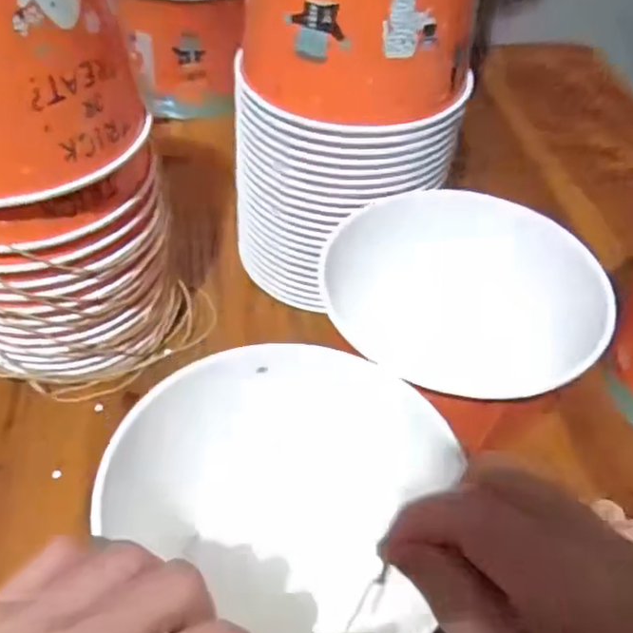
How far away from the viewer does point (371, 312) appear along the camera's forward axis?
38.2 centimetres

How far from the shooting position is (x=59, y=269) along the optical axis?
1.335 ft

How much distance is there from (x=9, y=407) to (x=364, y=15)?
1.164 feet

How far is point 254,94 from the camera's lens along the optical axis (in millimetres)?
451

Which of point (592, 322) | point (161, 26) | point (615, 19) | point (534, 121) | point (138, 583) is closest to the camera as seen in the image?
point (138, 583)

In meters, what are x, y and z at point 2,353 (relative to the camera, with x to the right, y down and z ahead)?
(-0.227, 0.027, 0.457)

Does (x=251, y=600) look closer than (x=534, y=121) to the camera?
Yes

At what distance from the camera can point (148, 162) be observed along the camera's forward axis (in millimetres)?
451

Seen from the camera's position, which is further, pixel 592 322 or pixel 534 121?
pixel 534 121

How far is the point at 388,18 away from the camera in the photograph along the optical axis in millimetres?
384

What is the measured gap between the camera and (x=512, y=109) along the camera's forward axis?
79.0 centimetres

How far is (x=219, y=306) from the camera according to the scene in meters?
0.54

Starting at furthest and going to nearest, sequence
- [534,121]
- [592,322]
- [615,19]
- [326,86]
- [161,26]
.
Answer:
[615,19] > [534,121] > [161,26] > [326,86] > [592,322]

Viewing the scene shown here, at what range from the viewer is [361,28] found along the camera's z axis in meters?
0.38

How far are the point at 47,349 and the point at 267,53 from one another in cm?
25.0

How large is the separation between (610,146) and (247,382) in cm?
56.0

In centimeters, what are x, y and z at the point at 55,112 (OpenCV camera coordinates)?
(-14.1, -10.9, 35.0)

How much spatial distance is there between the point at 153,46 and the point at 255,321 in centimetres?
33.5

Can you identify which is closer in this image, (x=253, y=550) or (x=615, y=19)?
(x=253, y=550)

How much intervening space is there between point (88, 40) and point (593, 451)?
466mm

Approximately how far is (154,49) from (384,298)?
0.45 meters

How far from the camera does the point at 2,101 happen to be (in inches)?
12.97

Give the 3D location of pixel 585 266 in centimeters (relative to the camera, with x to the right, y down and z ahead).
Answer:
(15.4, -2.8, 38.6)
